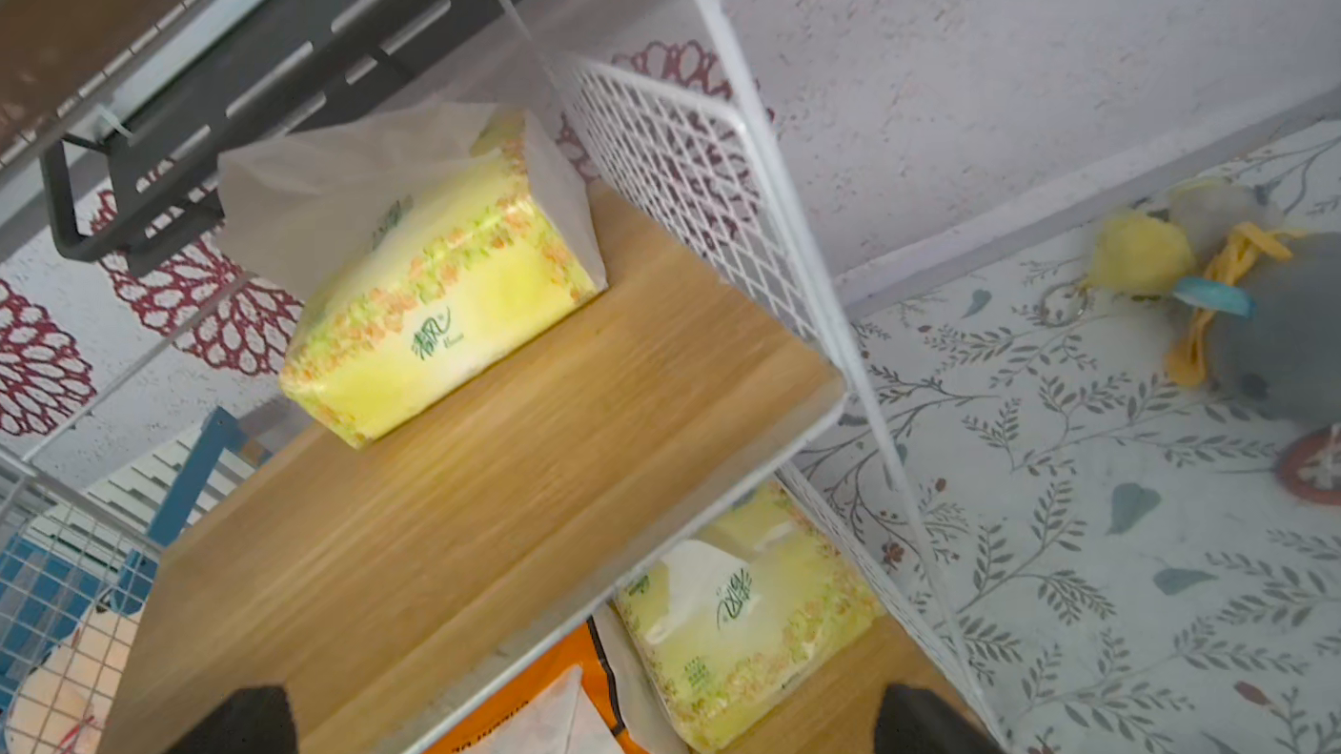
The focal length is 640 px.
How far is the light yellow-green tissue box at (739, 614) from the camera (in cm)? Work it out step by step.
Real size ≈ 11.8 cm
Edge pixels: (655, 683), (829, 542)
Size in pixels = sqrt((829 - 655)^2 + (683 - 542)^2) = 224 px
Depth = focal length * real size / size in pixels = 640 * 11.8 / 224 = 33.7 cm
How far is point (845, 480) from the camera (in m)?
0.43
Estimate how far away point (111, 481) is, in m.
0.59
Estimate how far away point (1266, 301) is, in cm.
29.6
